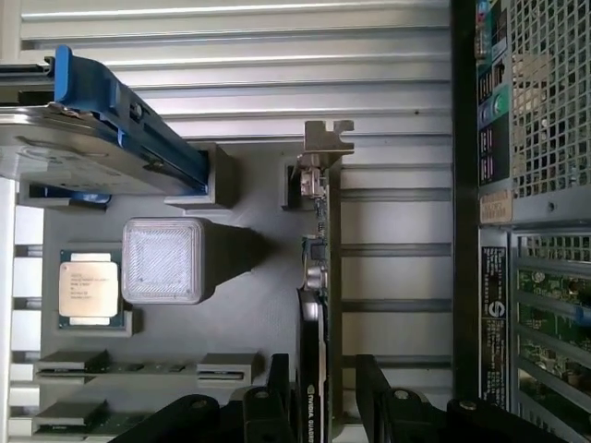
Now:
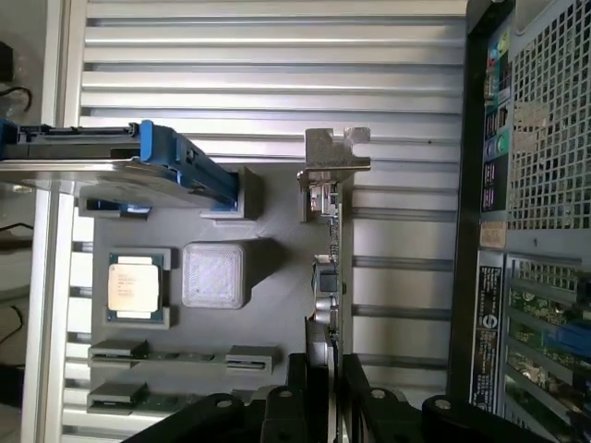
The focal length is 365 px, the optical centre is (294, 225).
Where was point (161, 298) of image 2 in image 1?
[121, 300]
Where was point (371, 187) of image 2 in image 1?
[359, 166]
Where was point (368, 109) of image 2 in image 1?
[348, 80]
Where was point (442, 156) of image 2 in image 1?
[432, 128]
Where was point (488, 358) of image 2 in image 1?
[497, 351]
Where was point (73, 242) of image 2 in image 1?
[16, 245]
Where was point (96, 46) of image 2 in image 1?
[36, 21]
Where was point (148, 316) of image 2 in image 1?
[106, 321]
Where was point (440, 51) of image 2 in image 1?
[424, 12]
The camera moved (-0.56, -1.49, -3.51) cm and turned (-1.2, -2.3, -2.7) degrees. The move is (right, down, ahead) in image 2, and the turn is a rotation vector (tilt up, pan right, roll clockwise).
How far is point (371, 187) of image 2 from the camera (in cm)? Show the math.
Match in image 1: (359, 166)
Lens distortion: small
With the camera's turn undone = (359, 166) rotated by (1.2, 2.3, 2.7) degrees = (377, 161)
Shift in y = 161 − 187 = -26 px
Pixels from centre = 161 − 225 = -64 px
Depth = (focal length × move down − pixels from centre × move ahead) ÷ shift = (365 × (-1.49) − (-64) × (-3.51)) ÷ (-26) = (-543.85 − 224.64) ÷ (-26) = -768.49 ÷ (-26) = 29.6 cm
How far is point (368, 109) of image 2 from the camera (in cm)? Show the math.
Match in image 1: (348, 80)
Lens distortion: small
With the camera's turn undone = (348, 80) rotated by (1.2, 2.3, 2.7) degrees = (371, 73)
Shift in y = 73 − 109 = -36 px
Pixels from centre = 73 − 225 = -152 px
Depth = (focal length × move down − pixels from centre × move ahead) ÷ shift = (365 × (-1.49) − (-152) × (-3.51)) ÷ (-36) = (-543.85 − 533.52) ÷ (-36) = -1077.37 ÷ (-36) = 29.9 cm
